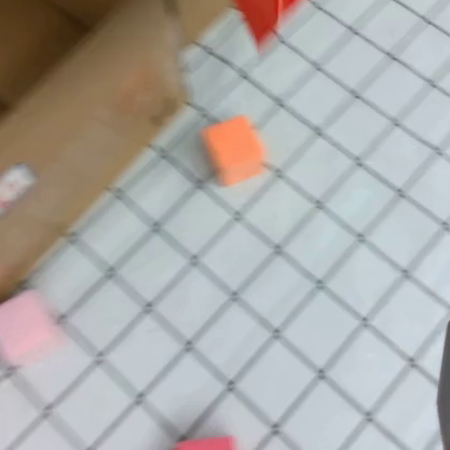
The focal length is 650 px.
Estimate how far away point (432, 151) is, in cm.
50.7
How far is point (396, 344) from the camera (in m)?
0.448
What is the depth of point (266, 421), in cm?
43.4
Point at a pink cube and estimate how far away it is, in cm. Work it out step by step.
Position in the image: (21, 328)
Opposite edges: (5, 302), (36, 358)
Size in the image = sqrt((36 - 5)^2 + (358 - 302)^2) = 64 px
Real size: about 4.3 cm
Distance from the camera = focal length * real size / size in the image = 650 * 4.3 / 64 = 43.7 cm
